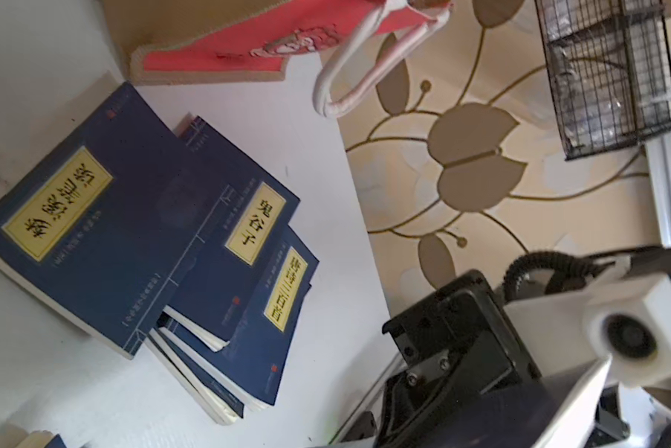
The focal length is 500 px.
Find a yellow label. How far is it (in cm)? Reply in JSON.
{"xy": [39, 225], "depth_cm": 33.8}
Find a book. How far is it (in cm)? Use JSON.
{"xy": [98, 231], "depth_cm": 36.9}
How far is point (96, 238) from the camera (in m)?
0.366
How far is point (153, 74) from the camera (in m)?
0.454
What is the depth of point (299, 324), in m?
0.601
